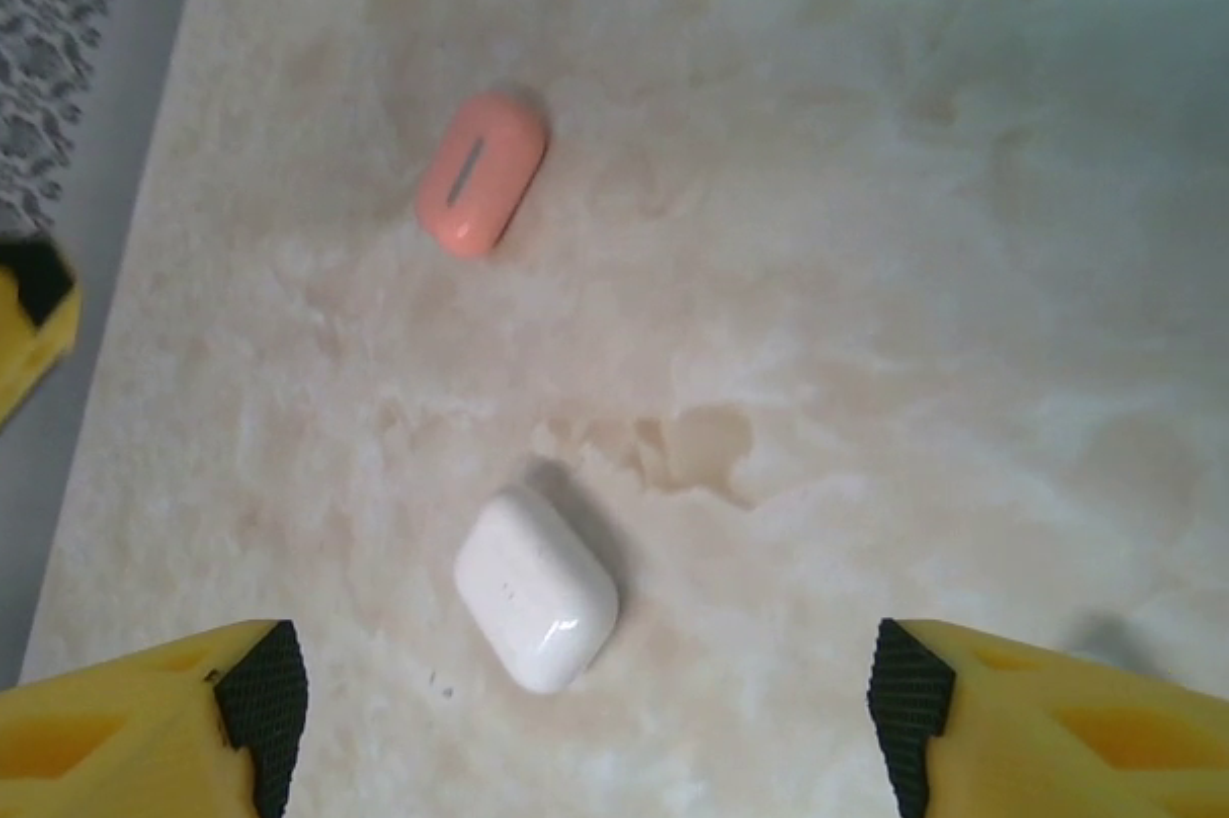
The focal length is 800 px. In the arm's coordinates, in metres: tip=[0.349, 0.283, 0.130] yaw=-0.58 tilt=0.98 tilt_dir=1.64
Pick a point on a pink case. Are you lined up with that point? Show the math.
Pink case: pixel (474, 183)
Spot straight below the gripper: (938, 620)
Error right in the image ~ -0.134 m
Error up in the image ~ 0.145 m
Image right, in the arm's axes = (cos(yaw), sin(yaw)) = (cos(-0.58), sin(-0.58)) = (0.836, -0.548)
Image up, in the arm's axes = (-sin(yaw), cos(yaw)) = (0.548, 0.836)
Move = error right * image right + error up * image up = -0.134 * (0.836, -0.548) + 0.145 * (0.548, 0.836) = (-0.033, 0.195) m
Target = tip + move = (0.349, 0.283) + (-0.033, 0.195) = (0.316, 0.478) m
Length of the move = sqrt((-0.033)**2 + 0.195**2) = 0.198 m
Lined up (within 0.02 m)? 0.198 >= 0.02, so no
